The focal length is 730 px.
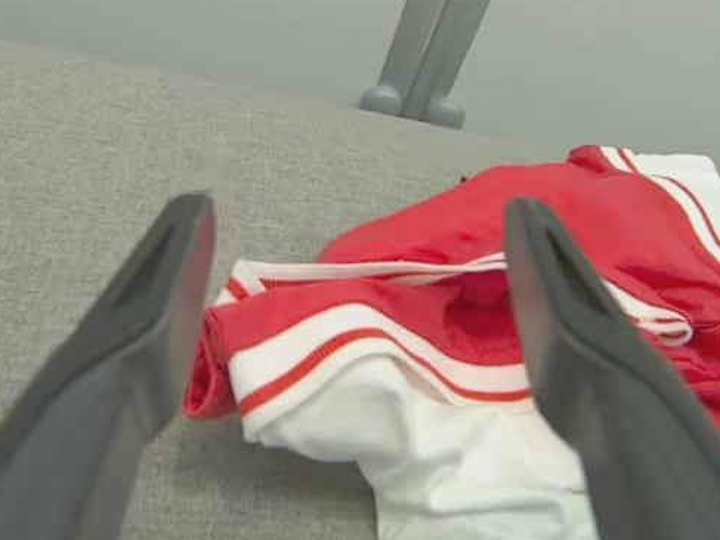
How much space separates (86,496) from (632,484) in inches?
2.02

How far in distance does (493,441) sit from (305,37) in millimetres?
520

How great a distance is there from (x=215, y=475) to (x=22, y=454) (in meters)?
0.139

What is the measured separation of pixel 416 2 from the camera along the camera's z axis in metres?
0.634

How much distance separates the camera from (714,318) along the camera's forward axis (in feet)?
0.859

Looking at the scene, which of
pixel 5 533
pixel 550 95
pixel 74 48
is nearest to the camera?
pixel 5 533

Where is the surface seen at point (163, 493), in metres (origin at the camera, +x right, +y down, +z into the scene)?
(-0.050, 0.057, 0.191)

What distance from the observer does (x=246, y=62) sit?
65.7 cm

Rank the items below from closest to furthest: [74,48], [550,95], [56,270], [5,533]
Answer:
[5,533]
[56,270]
[74,48]
[550,95]

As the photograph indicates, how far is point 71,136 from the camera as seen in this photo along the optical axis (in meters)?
0.289

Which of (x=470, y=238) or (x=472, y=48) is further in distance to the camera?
(x=472, y=48)

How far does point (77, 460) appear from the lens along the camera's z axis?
0.223 feet

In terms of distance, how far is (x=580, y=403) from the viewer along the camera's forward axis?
0.275ft

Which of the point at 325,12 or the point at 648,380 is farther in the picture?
the point at 325,12

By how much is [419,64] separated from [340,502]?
55.0 cm

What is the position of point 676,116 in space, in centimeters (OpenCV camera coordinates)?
(33.7, -16.5, 75.0)

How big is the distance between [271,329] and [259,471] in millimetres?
50

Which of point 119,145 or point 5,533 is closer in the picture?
point 5,533

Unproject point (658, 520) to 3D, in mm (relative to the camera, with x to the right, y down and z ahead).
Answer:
(27, 22, 69)

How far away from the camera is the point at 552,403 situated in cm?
8.9

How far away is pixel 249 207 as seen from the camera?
0.283m

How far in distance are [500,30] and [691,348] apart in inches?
18.72

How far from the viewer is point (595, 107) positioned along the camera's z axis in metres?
0.733
